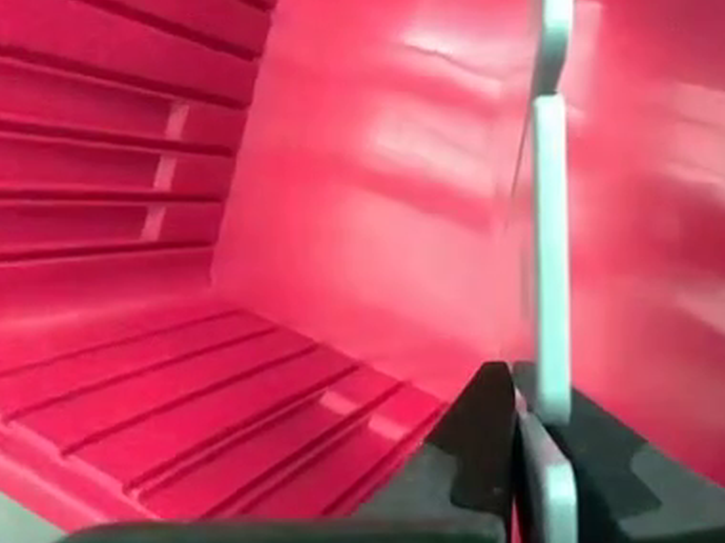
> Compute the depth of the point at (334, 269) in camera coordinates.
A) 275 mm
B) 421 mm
A)
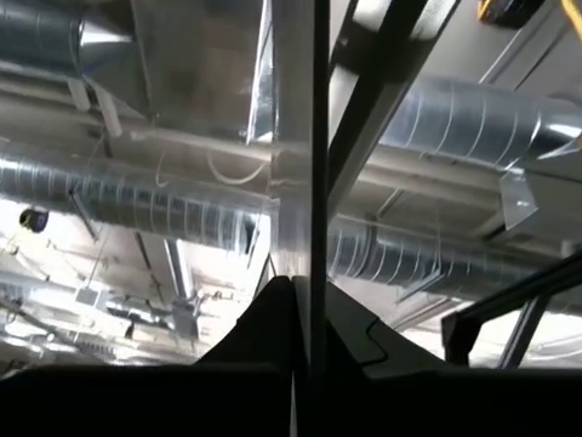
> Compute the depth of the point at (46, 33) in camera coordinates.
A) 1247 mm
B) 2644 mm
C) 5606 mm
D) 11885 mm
A)
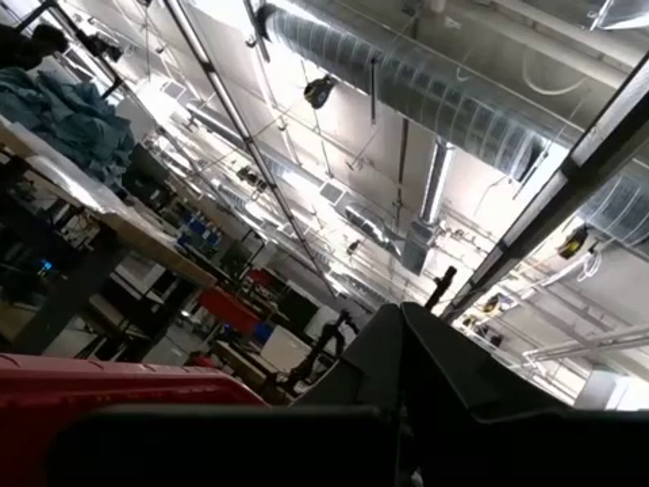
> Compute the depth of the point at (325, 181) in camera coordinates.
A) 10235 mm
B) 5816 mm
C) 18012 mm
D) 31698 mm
B)
